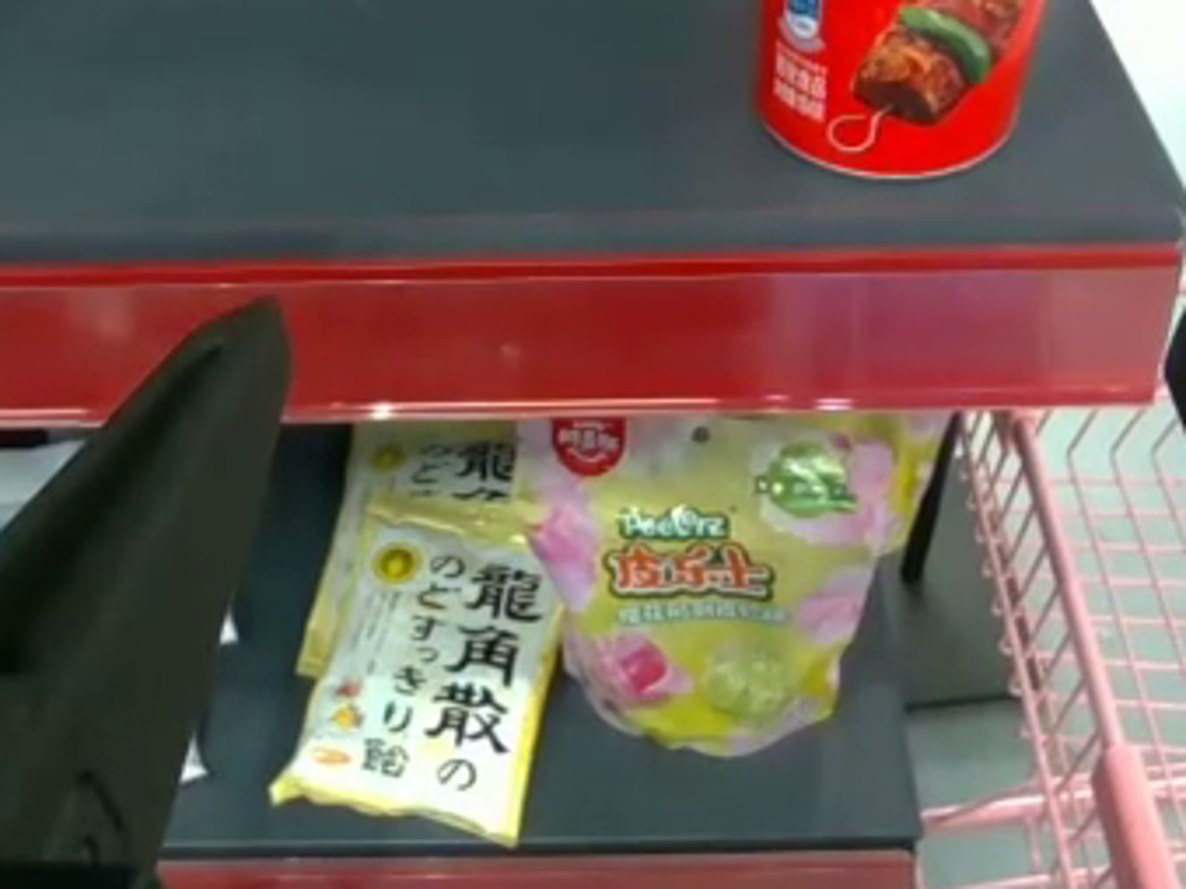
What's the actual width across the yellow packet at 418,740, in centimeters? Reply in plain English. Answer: Roughly 12.1 centimeters.
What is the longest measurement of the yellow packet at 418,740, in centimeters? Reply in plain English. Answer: Estimated 18.1 centimeters.
